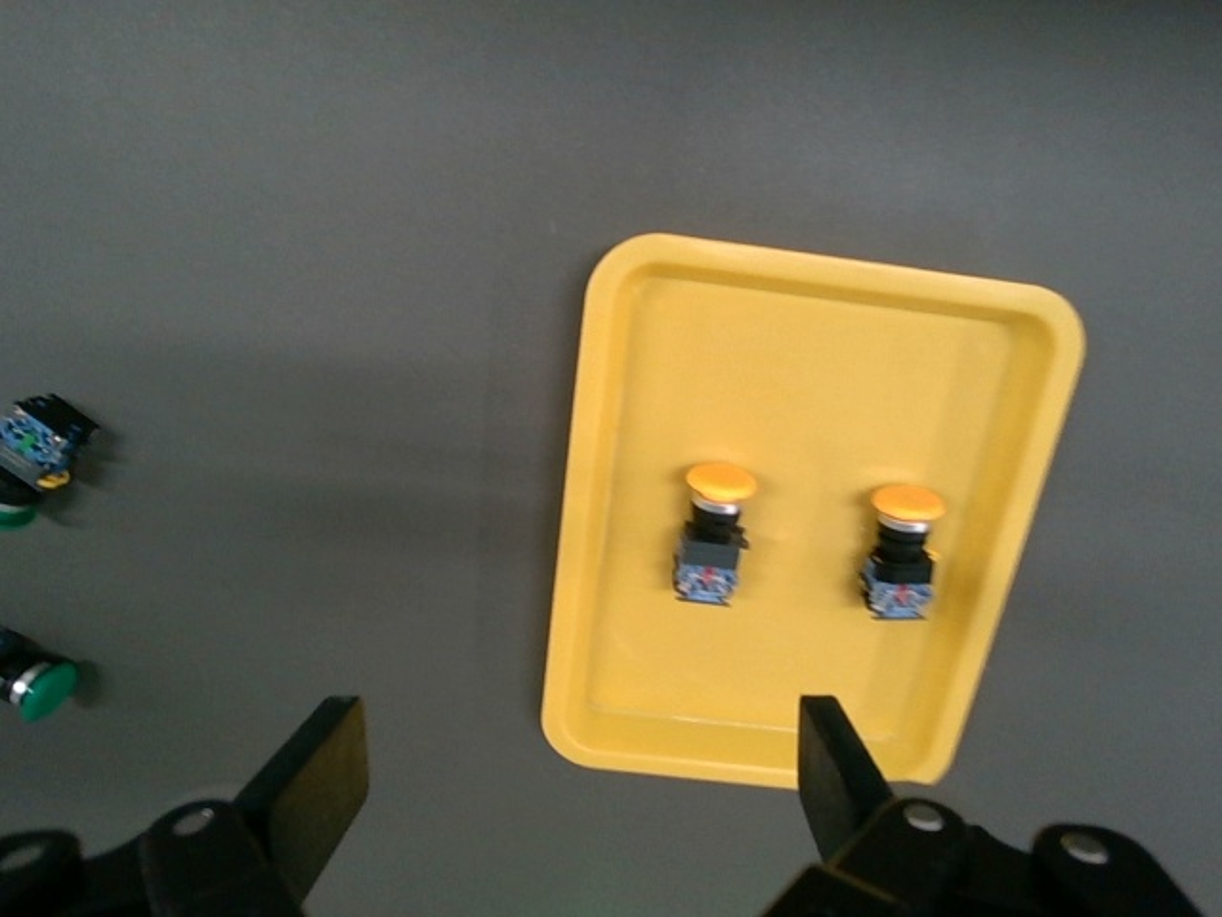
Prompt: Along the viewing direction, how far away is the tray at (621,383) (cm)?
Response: Around 43 cm.

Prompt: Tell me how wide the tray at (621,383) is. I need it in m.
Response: Approximately 0.27 m.

